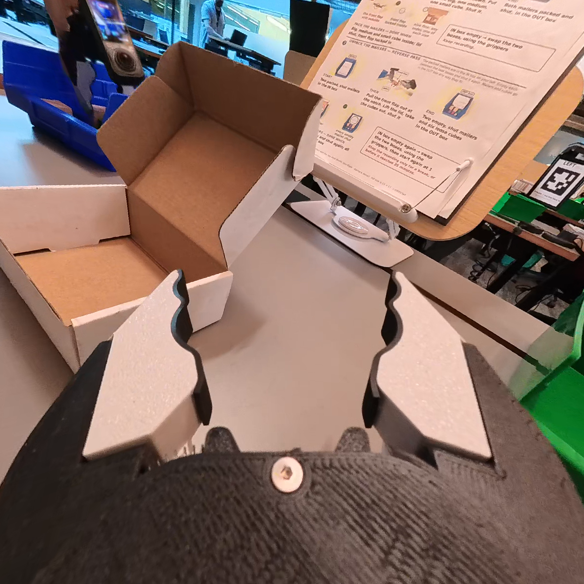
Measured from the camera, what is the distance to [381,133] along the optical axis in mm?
365

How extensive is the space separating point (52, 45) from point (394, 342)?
1591 mm

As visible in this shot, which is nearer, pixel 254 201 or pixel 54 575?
pixel 54 575

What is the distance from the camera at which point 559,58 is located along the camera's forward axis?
300 mm

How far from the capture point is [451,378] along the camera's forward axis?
2.90 inches

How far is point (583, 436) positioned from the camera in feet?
0.883

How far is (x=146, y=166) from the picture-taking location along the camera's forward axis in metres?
0.248

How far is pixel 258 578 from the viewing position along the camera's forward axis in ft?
0.127

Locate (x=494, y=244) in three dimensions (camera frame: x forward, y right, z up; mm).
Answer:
(1354, 1019, 243)

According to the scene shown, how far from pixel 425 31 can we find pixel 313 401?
0.487 meters

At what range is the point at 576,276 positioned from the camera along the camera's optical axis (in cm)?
139.1

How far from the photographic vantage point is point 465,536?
0.043 metres

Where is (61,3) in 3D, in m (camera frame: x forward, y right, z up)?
(0.331, -0.297, 0.371)

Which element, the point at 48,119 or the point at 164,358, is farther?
the point at 48,119

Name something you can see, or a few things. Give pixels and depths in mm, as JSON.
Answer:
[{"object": "grey table", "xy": [295, 299], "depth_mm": 292}]

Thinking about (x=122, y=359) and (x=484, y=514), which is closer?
(x=484, y=514)

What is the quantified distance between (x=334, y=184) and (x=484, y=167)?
0.185 metres

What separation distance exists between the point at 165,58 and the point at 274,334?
0.249 meters
